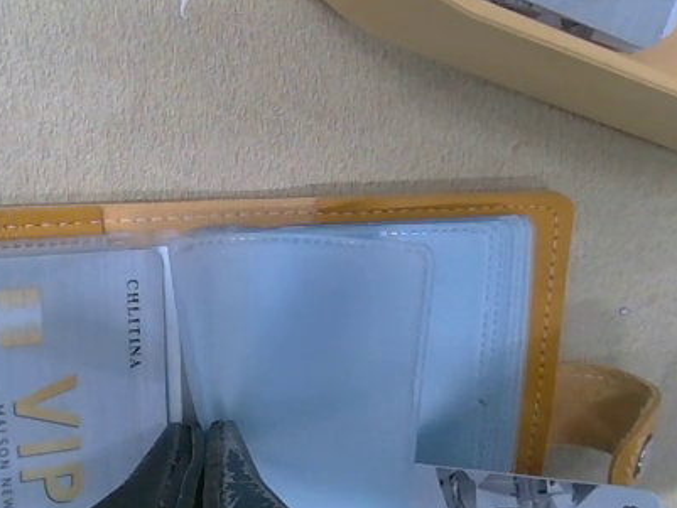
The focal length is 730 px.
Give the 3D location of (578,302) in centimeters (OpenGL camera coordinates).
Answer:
(5.6, -1.2, -18.1)

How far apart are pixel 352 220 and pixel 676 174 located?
0.083 m

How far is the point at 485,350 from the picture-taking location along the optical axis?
0.541 feet

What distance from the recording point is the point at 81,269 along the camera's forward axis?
5.17 inches

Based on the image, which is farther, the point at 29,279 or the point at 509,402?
the point at 509,402

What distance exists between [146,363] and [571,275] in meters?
0.102

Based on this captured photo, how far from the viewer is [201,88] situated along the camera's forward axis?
0.461ft

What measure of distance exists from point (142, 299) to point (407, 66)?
0.236 feet

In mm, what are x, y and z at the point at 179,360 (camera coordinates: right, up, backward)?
(-31, -21, -138)

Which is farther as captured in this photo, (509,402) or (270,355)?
(509,402)

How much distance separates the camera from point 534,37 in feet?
0.374

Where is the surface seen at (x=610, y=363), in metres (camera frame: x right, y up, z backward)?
(0.066, -0.028, -0.187)

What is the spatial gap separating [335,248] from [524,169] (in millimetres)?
51

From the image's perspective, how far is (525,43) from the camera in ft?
0.383

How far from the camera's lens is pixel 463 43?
0.415 feet

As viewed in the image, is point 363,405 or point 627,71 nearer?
point 627,71

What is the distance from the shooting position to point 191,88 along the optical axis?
14.0cm

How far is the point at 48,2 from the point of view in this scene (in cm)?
12.8

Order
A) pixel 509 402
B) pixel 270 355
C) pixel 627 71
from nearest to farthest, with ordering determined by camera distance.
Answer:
pixel 627 71 < pixel 270 355 < pixel 509 402

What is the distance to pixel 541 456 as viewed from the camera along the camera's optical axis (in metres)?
0.179

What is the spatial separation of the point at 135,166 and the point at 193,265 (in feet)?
0.073

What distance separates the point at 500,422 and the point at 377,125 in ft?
0.241

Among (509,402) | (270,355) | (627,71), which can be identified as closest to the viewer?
(627,71)
